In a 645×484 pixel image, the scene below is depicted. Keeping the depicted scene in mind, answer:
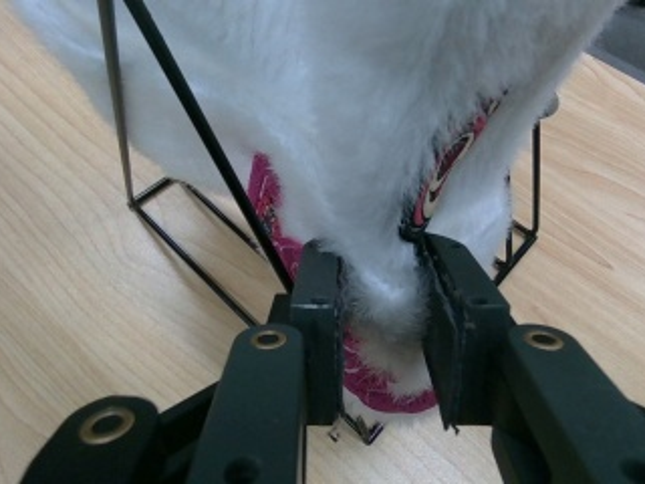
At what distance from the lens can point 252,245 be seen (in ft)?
0.84

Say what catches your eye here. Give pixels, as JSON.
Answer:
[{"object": "hanging fur", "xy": [361, 122]}, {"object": "stand rod", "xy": [196, 119]}]

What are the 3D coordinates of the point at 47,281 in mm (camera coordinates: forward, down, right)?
(243, 21, -149)

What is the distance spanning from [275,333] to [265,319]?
17.1 centimetres

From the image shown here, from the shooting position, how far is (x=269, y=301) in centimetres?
24.0

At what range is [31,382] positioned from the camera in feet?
0.72

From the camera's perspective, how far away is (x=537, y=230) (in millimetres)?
265

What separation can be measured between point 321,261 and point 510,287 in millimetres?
193

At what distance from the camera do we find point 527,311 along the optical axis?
0.24m

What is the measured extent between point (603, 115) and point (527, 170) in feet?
0.31

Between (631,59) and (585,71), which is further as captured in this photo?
(631,59)

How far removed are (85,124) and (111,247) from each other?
0.329 feet

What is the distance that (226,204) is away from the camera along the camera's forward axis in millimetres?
269

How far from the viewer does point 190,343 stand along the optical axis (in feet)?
0.75

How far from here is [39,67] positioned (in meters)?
0.32

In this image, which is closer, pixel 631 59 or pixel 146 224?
pixel 146 224

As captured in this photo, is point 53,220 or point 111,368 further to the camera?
point 53,220

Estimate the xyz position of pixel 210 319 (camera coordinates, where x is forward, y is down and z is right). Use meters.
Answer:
(0.235, 0.041, -0.059)
